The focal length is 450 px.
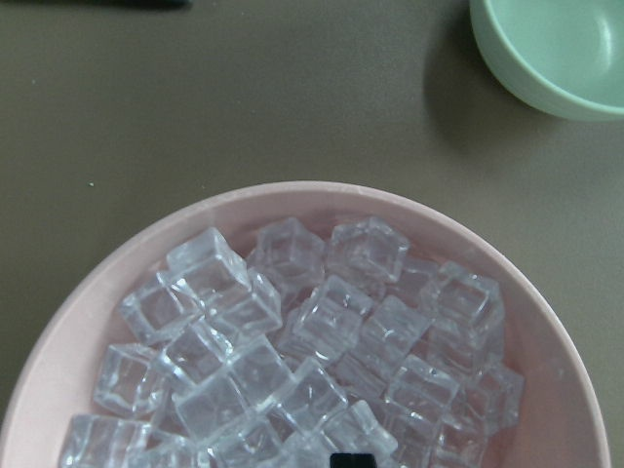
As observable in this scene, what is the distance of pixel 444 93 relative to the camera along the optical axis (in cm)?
26.3

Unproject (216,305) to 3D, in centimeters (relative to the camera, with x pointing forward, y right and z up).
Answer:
(18.5, -4.0, -3.0)

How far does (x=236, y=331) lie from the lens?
0.188 m

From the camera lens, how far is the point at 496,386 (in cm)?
18.0

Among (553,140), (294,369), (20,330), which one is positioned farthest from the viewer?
(553,140)

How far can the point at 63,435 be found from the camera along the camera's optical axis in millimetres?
178

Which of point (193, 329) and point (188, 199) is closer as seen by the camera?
point (193, 329)

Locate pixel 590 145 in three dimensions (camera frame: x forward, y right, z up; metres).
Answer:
(0.263, 0.162, 0.051)

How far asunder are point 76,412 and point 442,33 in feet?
0.886

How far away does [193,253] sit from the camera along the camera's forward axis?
0.180 metres

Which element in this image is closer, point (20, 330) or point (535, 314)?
point (535, 314)

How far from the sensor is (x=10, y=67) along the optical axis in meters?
0.256

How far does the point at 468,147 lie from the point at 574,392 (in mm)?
144

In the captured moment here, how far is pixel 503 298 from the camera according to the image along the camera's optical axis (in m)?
0.170

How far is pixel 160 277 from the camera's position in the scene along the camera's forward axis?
18.1 cm

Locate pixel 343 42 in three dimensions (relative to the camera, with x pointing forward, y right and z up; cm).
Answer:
(26.4, 1.8, 11.1)

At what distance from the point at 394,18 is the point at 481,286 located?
0.176 meters

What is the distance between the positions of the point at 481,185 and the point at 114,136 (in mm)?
210

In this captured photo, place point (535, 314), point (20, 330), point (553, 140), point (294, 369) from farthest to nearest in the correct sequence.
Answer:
point (553, 140) → point (20, 330) → point (294, 369) → point (535, 314)

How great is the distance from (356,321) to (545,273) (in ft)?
0.436

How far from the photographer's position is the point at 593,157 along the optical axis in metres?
0.263
